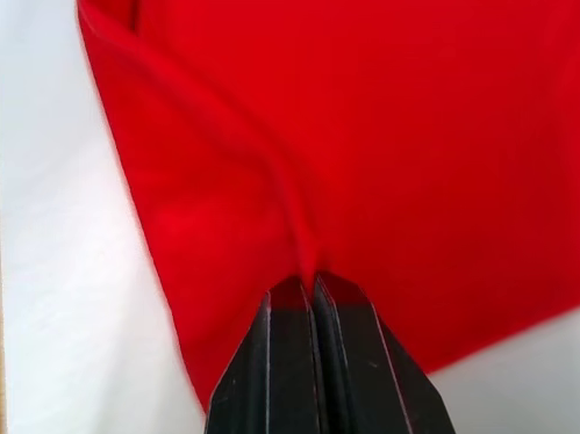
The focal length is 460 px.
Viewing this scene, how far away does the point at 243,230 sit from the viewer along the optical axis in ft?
0.375

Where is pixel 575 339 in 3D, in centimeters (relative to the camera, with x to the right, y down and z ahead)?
(5.9, 2.5, 9.3)

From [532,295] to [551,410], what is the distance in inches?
0.90

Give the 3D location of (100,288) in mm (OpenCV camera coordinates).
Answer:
(-55, 21, 130)

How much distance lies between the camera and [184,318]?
113 millimetres

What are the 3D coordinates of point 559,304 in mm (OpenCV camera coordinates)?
(55, 18, 92)

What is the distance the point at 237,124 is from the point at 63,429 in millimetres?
93

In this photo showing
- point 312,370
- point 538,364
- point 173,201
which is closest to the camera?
point 312,370

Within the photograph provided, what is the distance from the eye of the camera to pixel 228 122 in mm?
133

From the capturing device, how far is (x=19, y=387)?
12.5 centimetres

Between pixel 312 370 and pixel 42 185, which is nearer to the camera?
pixel 312 370

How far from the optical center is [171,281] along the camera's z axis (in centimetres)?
11.8

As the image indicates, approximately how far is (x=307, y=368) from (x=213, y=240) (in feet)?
0.197

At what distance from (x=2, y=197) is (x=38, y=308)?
63 mm

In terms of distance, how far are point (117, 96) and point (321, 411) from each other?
13.9cm

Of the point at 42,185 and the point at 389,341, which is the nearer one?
the point at 389,341

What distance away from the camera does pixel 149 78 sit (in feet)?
0.517

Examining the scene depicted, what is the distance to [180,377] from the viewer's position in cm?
10.9

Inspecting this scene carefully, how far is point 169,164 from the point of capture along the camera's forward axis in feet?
0.450

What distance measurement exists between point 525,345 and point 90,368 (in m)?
0.106

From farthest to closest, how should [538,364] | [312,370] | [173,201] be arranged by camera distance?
[173,201]
[538,364]
[312,370]

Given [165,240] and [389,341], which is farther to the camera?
[165,240]

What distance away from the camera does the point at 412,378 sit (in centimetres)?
6.4
